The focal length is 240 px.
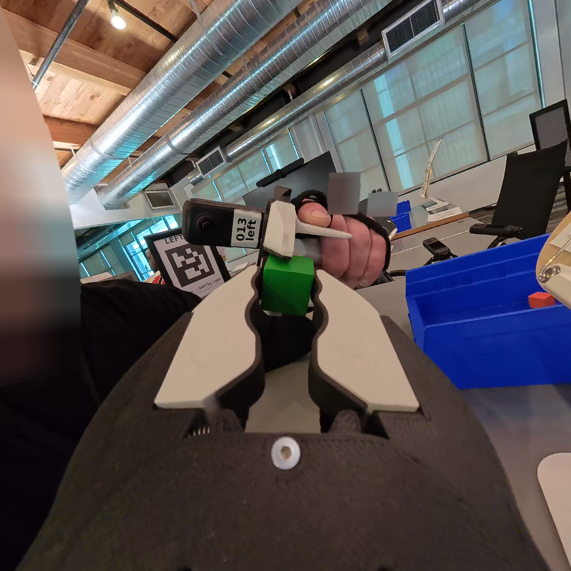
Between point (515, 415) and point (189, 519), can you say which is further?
point (515, 415)

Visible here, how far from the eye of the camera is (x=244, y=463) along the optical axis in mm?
49

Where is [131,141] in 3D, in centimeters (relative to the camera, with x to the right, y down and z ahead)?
(-207.9, -195.0, 323.5)

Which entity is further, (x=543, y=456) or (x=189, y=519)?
(x=543, y=456)

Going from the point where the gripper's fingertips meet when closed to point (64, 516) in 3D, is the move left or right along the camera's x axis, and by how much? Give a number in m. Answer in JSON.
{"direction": "left", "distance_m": 0.042}

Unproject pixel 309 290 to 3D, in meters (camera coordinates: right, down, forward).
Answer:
(0.012, 0.003, 0.122)

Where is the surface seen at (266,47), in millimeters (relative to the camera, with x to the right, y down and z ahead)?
(-225, -2751, 2772)

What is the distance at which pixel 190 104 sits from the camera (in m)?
3.621

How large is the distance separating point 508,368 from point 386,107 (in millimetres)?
5201

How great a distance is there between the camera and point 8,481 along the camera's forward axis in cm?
24.4

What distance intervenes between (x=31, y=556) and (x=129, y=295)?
0.445 meters

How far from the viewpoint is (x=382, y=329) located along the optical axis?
0.286ft

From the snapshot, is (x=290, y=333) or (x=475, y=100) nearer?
(x=290, y=333)

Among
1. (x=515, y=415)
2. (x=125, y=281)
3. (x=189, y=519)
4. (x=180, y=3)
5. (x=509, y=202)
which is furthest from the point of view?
(x=180, y=3)

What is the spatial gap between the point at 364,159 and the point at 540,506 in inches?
203.69

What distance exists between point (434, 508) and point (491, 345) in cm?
29.3

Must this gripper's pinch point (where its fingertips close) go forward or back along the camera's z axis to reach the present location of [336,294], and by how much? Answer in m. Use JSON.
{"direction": "back", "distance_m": 0.040}

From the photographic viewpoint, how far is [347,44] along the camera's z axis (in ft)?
11.992

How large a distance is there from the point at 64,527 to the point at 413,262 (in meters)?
1.315

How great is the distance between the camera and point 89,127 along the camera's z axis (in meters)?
3.577

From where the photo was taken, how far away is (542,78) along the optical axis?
3.420m

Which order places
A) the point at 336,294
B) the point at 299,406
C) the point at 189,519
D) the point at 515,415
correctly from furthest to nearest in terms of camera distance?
the point at 299,406, the point at 515,415, the point at 336,294, the point at 189,519

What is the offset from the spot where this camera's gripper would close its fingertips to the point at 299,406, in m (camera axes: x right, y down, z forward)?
(0.022, 0.199, 0.232)

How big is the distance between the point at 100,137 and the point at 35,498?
4.211 metres

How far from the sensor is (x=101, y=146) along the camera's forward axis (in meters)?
3.211

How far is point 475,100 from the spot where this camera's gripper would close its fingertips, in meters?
5.513

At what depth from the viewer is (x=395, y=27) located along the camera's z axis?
3194 millimetres
